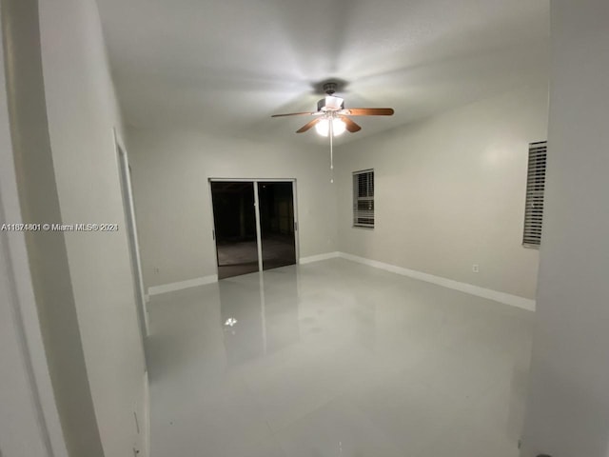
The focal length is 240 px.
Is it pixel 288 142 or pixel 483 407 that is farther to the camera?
pixel 288 142

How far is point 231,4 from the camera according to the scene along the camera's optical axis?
4.89ft

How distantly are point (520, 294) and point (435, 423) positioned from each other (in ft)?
7.96

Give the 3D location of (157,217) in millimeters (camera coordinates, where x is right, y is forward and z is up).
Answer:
(-2402, 3943, 179)

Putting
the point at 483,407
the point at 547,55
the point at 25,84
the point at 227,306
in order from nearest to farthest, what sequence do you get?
the point at 25,84
the point at 483,407
the point at 547,55
the point at 227,306

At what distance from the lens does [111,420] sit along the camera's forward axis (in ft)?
2.31

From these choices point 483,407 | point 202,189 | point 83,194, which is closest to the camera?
point 83,194

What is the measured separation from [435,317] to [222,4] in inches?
138

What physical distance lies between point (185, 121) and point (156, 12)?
2.20m

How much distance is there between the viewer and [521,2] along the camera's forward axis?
1532 millimetres

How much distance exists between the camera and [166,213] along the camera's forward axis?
4.00m

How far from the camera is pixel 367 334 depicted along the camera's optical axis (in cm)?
256

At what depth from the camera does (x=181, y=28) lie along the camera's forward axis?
167cm

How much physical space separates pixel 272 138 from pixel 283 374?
13.0 ft

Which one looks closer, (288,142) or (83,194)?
(83,194)

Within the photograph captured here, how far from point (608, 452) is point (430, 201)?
3638mm

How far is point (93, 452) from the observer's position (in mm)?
528

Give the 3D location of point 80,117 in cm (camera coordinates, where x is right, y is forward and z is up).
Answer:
(-75, 80, 37)

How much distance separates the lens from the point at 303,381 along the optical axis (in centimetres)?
194

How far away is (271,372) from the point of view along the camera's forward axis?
2.05 metres

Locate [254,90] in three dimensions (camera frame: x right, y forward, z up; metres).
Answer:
(-0.54, 2.62, 1.49)

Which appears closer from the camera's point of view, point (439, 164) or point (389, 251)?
point (439, 164)

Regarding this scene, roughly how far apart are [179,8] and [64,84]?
1.29m
